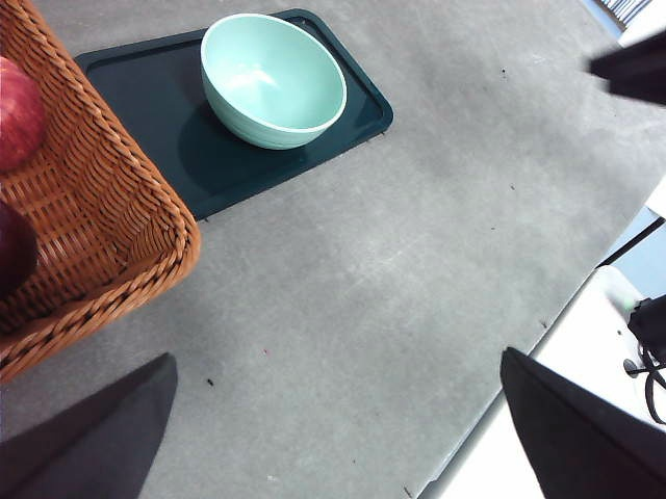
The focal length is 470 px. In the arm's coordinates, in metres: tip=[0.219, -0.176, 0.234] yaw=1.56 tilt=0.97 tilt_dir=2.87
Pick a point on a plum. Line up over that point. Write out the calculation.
Plum: at (14, 251)
Spot straight below the gripper: (220, 472)
Gap right in the image ≈ -0.129 m
Gap up in the image ≈ 0.092 m
Image right, in the arm's axes = (cos(yaw), sin(yaw)) = (cos(1.56), sin(1.56)) = (0.011, 1.000)
Image up, in the arm's axes = (-sin(yaw), cos(yaw)) = (-1.000, 0.011)
Move = gap right × image right + gap up × image up = -0.129 × (0.011, 1.000) + 0.092 × (-1.000, 0.011) = (-0.093, -0.128) m
New position = tip + move = (0.219, -0.176) + (-0.093, -0.128) = (0.126, -0.304) m
Length of the move = √((-0.093)² + (-0.128)²) = 0.158 m
Lined up to begin with (within 0.02 m)? 0.158 ≥ 0.02, so no
